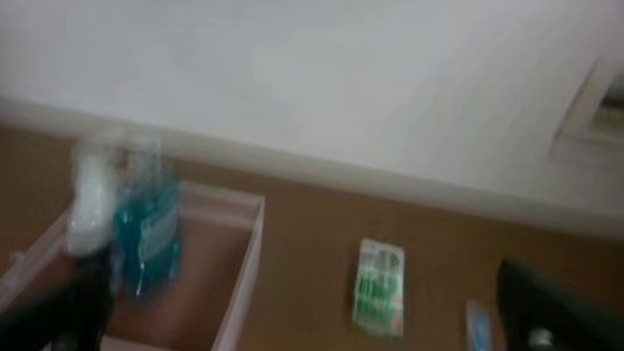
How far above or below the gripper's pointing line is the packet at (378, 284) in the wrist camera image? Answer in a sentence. On the wrist cam picture, the packet at (378, 284) is away from where the fingers aim, vertically, by 26.6 centimetres down.
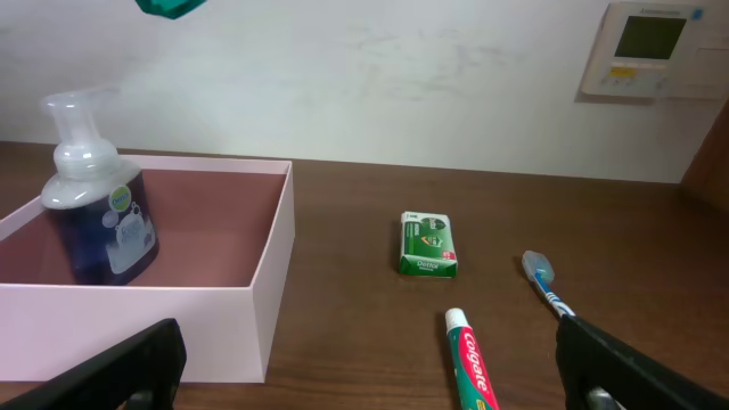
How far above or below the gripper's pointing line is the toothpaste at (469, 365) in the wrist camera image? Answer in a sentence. On the wrist cam picture, the toothpaste at (469, 365) is away from where the fingers aim, vertically, by 14.6 centimetres down.
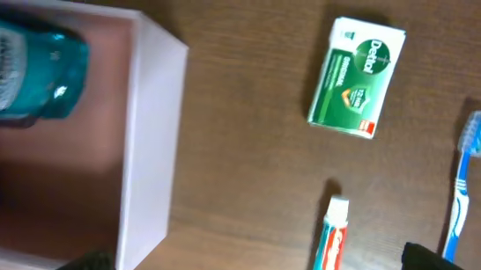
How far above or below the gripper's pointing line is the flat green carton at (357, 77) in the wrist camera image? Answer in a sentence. On the wrist cam picture, the flat green carton at (357, 77) is away from where the fingers aim, vertically, by 3.4 centimetres up.
